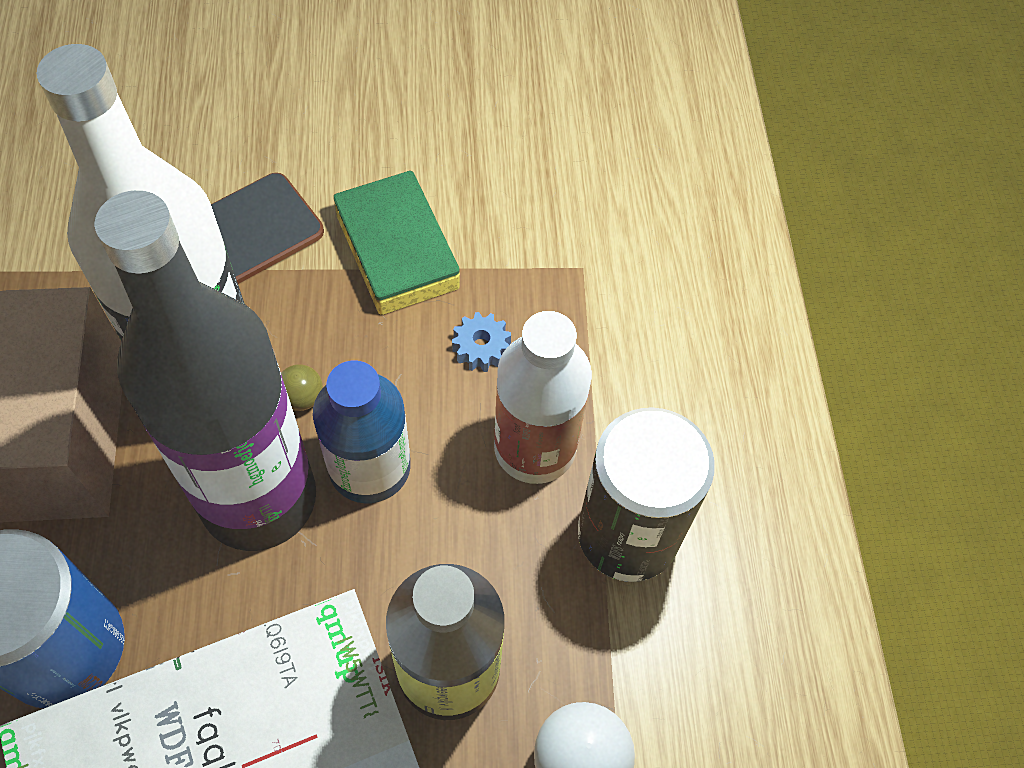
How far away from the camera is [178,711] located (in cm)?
62.3

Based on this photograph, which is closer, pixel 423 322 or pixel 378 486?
pixel 378 486

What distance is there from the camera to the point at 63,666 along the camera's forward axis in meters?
0.599

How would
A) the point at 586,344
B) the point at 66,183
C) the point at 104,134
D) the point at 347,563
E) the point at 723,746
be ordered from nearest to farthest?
the point at 104,134
the point at 723,746
the point at 347,563
the point at 586,344
the point at 66,183

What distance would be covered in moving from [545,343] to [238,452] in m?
0.174

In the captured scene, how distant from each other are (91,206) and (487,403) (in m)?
0.300

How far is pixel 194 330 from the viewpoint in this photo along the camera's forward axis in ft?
1.662

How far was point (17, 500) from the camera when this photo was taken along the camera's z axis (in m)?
0.674

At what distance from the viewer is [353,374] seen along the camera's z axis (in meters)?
0.631

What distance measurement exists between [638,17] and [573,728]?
0.599 metres

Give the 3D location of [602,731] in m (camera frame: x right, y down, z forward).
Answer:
(0.049, 0.190, 0.604)

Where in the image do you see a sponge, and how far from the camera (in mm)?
(396,242), 783 mm

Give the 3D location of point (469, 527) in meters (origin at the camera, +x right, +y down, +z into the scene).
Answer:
(-0.027, 0.093, 0.714)

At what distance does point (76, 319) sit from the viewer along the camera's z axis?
67.9 centimetres

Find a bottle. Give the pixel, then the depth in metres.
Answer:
(446, 640), 0.550 metres

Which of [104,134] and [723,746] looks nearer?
[104,134]

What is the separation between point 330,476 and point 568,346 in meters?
0.198

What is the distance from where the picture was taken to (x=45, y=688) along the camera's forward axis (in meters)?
0.609

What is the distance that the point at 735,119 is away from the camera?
0.882 meters
